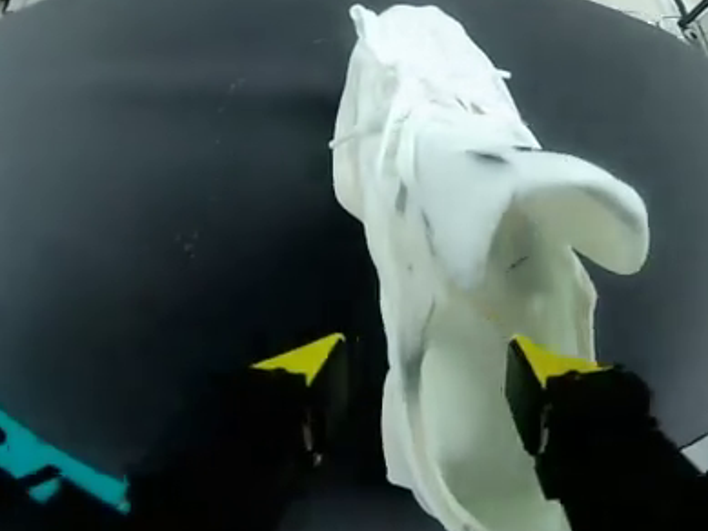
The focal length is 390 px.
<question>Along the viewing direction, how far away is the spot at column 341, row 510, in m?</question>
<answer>0.206 m</answer>
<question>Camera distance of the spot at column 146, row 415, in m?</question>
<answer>0.211 m</answer>
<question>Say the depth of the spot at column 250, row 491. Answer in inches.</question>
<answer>2.6 in</answer>
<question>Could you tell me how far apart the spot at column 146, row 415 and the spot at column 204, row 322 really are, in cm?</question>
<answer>8.2 cm</answer>
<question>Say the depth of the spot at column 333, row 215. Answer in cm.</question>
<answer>21.9 cm</answer>
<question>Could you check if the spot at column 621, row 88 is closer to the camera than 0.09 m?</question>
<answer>No</answer>
